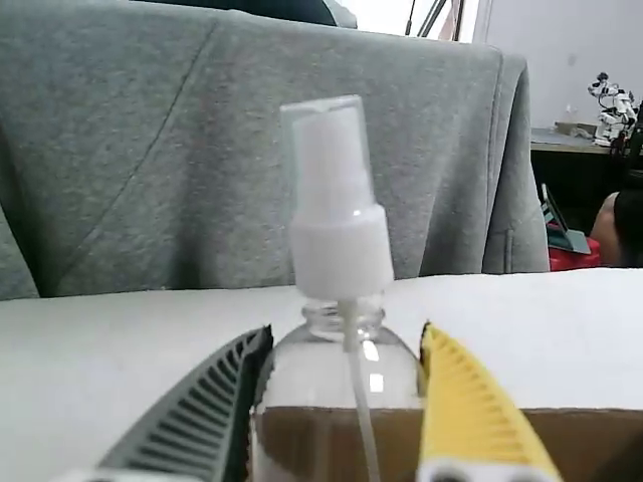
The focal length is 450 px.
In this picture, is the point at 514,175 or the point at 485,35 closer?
the point at 514,175

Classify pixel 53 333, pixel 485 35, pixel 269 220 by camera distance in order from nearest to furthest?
pixel 53 333
pixel 269 220
pixel 485 35

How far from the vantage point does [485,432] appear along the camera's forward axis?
8.5cm

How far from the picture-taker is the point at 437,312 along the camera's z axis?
324mm

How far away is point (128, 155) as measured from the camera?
0.974 feet

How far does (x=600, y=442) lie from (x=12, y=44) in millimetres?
358

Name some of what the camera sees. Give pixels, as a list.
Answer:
- clear bottle (338,377)

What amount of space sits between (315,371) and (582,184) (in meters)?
2.071

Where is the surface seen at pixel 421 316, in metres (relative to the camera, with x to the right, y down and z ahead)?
(0.069, 0.052, 0.316)

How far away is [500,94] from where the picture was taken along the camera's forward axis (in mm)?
379

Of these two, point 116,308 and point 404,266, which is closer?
point 116,308

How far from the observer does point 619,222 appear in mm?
1365

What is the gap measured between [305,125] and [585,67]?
8.370 feet

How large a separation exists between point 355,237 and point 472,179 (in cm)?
32.5

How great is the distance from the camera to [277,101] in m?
0.300

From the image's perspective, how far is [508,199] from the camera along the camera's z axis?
0.414m

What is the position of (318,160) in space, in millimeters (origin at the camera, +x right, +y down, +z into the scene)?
(-1, -17, 96)

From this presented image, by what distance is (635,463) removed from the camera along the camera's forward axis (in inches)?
6.68
